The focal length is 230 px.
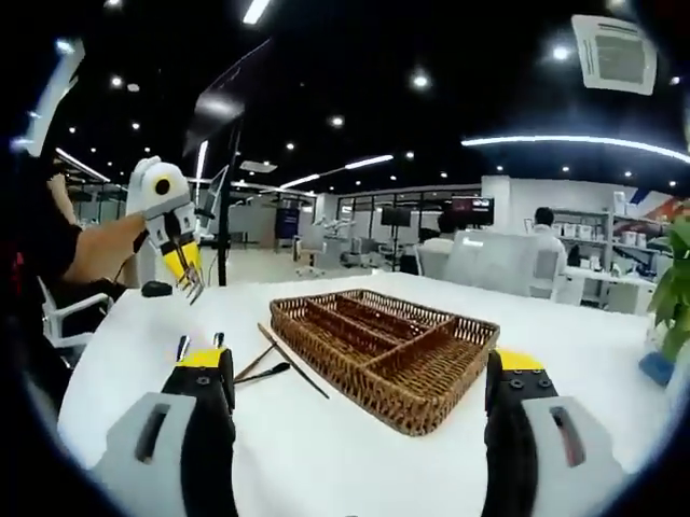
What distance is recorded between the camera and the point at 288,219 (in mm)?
5485

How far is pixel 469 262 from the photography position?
998 millimetres

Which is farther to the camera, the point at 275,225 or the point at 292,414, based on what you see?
the point at 275,225

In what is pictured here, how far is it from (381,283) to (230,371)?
0.802 meters

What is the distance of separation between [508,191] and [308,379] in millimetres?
5374

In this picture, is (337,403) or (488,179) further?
(488,179)

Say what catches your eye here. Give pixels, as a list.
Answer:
- rectangular brown wicker cutlery tray (382,349)
- fork tines (192,288)
- white round table (356,458)

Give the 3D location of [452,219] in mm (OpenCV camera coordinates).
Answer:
(1362, -441, 3037)

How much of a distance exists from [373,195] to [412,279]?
201.18 inches

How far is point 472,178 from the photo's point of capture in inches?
189.92

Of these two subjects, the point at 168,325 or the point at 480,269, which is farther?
the point at 480,269

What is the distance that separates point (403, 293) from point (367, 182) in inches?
212.78

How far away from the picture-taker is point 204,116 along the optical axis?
694 millimetres

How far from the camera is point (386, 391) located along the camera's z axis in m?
0.187

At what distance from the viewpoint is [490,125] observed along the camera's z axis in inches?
106.97

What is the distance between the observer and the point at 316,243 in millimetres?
4796

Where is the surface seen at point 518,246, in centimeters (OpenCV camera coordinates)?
(70.9, -1.7, 82.1)

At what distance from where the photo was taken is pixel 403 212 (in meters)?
4.463
